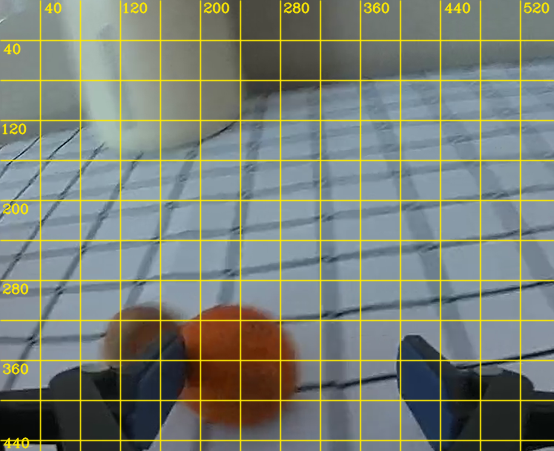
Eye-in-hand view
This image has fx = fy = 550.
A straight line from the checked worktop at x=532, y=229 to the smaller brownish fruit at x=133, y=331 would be 189mm long.
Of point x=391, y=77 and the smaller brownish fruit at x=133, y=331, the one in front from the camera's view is the smaller brownish fruit at x=133, y=331.
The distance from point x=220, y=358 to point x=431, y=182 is 200mm.
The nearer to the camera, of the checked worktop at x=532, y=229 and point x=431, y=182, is the checked worktop at x=532, y=229.
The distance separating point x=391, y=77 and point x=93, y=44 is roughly 270mm.
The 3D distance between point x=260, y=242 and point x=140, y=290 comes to 67mm.
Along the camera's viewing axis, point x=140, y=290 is 268mm out.
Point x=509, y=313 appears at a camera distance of 206mm.
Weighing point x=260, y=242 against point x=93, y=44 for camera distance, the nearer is point x=260, y=242.
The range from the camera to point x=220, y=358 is 152mm.
